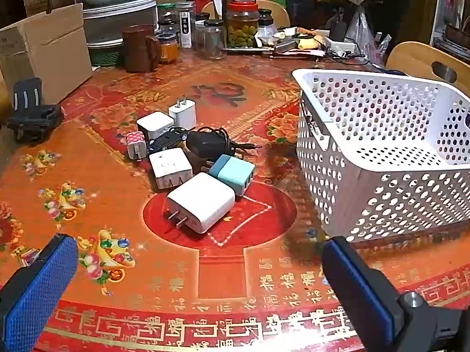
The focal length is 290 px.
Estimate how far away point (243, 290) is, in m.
0.282
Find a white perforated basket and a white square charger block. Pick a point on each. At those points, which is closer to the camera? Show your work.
White perforated basket: pixel (393, 159), depth ≈ 41.2 cm
White square charger block: pixel (203, 199), depth ≈ 33.8 cm
Compare the depths: 33.8 < 41.2
Closer to the camera: white square charger block
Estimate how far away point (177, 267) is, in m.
0.310
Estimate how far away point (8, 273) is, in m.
0.289
